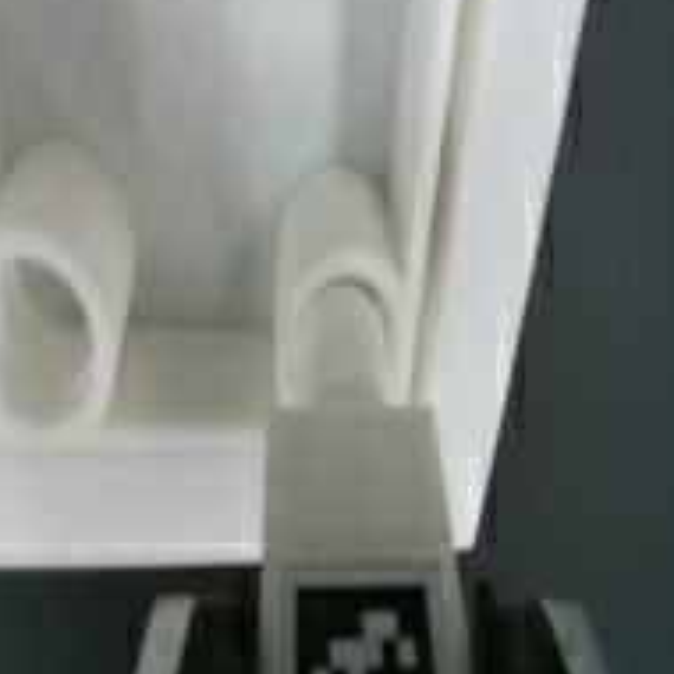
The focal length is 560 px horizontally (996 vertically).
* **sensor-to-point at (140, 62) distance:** 5 in.
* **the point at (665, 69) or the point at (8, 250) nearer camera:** The point at (8, 250).
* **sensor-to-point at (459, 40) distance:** 5 in.
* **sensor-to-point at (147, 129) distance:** 6 in.
